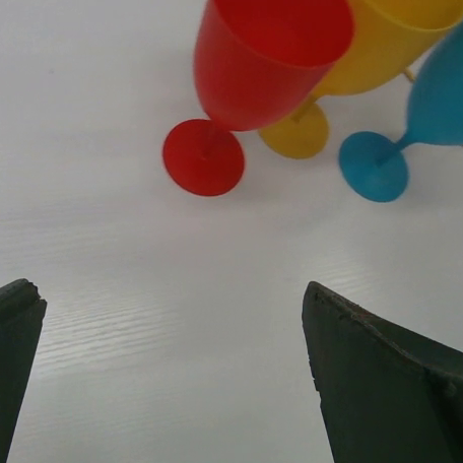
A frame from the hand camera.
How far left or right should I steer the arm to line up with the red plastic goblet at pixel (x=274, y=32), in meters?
0.059 m right.

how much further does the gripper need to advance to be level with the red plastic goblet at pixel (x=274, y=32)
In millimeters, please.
191 mm from the fingertips.

